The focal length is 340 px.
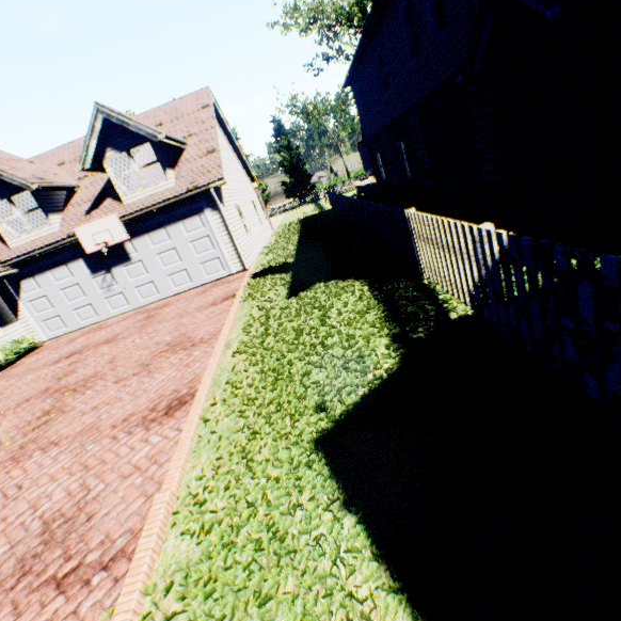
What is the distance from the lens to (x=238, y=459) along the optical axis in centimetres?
417

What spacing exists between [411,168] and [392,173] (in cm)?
357

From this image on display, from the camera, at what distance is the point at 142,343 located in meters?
9.72

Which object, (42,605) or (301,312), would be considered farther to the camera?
(301,312)

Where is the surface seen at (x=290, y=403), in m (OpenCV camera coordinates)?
(-0.26, 1.23, 4.49)

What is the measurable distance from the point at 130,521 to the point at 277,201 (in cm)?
7032

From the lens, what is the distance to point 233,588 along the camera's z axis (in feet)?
9.35

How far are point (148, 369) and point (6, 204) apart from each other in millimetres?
12556

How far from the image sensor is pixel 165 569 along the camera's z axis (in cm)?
324

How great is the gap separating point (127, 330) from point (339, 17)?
37971 millimetres

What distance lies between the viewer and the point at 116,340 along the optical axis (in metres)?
11.0

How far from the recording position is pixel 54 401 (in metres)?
7.86

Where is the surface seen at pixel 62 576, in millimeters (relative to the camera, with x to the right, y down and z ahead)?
(-2499, 2688, 3518)

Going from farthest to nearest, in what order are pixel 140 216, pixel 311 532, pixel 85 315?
pixel 85 315 → pixel 140 216 → pixel 311 532

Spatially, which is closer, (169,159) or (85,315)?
(169,159)

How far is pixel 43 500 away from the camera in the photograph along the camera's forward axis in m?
4.69

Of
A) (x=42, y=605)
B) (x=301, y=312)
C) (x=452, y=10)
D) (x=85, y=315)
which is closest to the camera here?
(x=42, y=605)

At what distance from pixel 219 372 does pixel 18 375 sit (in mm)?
9381

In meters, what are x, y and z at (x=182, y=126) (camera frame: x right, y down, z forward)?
(-5.59, -8.09, 15.28)

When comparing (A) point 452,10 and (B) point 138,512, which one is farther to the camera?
(A) point 452,10

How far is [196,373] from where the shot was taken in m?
6.56

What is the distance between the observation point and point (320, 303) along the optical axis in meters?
7.06

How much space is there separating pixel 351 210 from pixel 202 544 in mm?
13230
